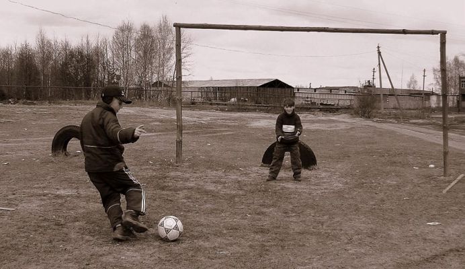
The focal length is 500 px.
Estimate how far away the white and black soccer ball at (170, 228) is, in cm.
562.1
